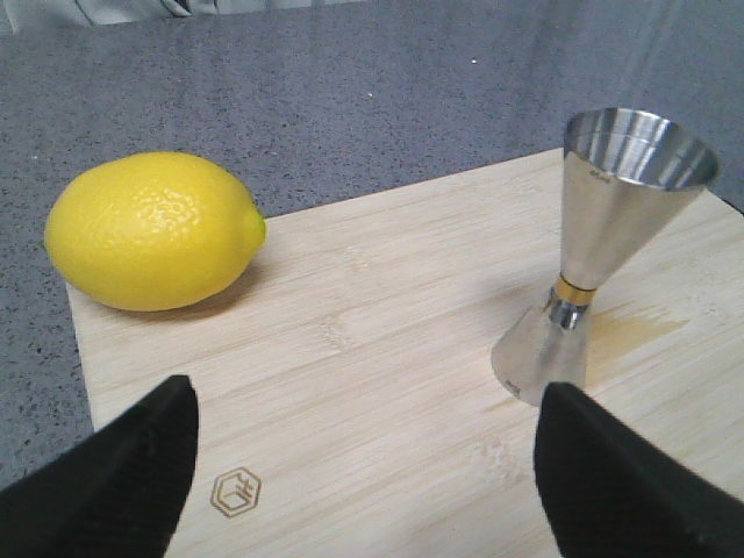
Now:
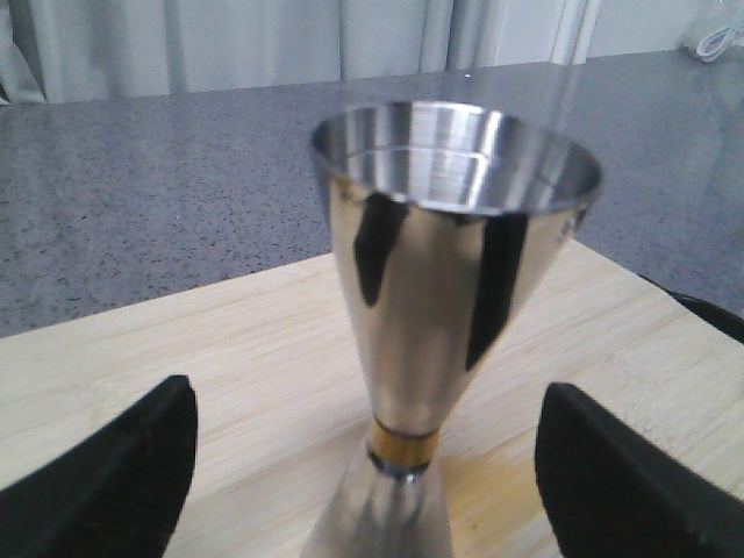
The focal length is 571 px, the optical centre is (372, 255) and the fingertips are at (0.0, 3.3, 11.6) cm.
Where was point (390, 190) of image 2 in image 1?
[597, 157]
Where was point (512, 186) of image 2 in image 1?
[667, 163]
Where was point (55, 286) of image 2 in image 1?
[284, 180]
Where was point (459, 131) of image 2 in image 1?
[642, 127]
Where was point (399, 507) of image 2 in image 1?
[565, 327]
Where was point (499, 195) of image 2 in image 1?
[659, 167]
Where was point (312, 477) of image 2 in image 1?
[492, 314]
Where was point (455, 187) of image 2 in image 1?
[632, 158]
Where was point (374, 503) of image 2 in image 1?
[551, 324]
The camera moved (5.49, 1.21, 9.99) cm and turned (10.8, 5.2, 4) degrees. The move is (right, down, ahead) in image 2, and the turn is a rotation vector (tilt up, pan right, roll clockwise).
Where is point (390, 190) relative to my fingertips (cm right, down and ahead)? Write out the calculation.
Same point in image 1: (597, 157)
Lens distortion: small
Without the rotation = (597, 157) rotated by (-10.8, -5.2, -4) degrees = (533, 254)
Parallax in x = 533 - 390 = 143 px
Pixels from centre = 533 - 372 = 161 px
Depth = (focal length × move right - pixels from centre × move ahead) / parallax = (571 × 5.49 - 161 × 9.99) / 143 = (3134.79 - 1608.39) / 143 = 1526.4 / 143 = 10.7 cm
Right of the camera = (x - centre x) × depth / focal length = (390 - 372) × 10.7 / 571 = 0.3 cm
Down from the camera = (y - centre y) × depth / focal length = (190 - 255) × 10.7 / 571 = -1.2 cm
From the fingertips = (right, down, depth) - fingertips = (0.3, -1.2, 10.7) - (0.0, 3.3, 11.6) = (0.3, -4.5, -0.9) cm
Is that point where the fingertips would close? no
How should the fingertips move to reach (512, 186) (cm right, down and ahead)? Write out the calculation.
Same point in image 1: (667, 163)
Lens distortion: small
Without the rotation = (667, 163) rotated by (-10.8, -5.2, -4) degrees = (597, 255)
Parallax in x = 597 - 512 = 85 px
Pixels from centre = 597 - 372 = 225 px
Depth = (focal length × move right - pixels from centre × move ahead) / parallax = (571 × 5.49 - 225 × 9.99) / 85 = (3134.79 - 2247.75) / 85 = 887.04 / 85 = 10.4 cm
Right of the camera = (x - centre x) × depth / focal length = (512 - 372) × 10.4 / 571 = 2.5 cm
Down from the camera = (y - centre y) × depth / focal length = (186 - 255) × 10.4 / 571 = -1.3 cm
From the fingertips = (right, down, depth) - fingertips = (2.5, -1.3, 10.4) - (0.0, 3.3, 11.6) = (2.5, -4.6, -1.2) cm
Is that point where the fingertips would close? no
